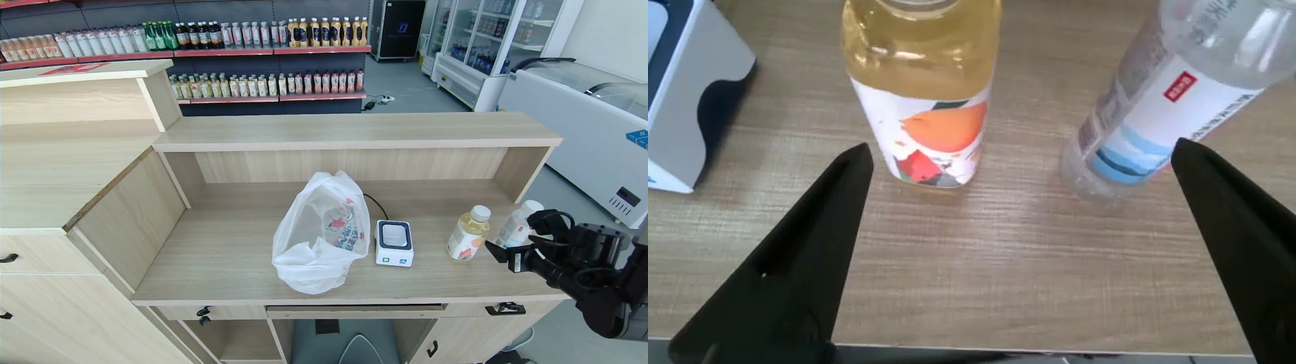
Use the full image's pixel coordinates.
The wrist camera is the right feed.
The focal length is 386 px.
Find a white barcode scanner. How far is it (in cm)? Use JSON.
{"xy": [661, 81], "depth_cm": 21.3}
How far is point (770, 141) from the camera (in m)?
0.27
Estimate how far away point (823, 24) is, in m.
0.31
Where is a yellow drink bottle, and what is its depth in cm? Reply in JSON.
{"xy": [923, 74], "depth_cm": 14.1}
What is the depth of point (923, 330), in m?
0.24
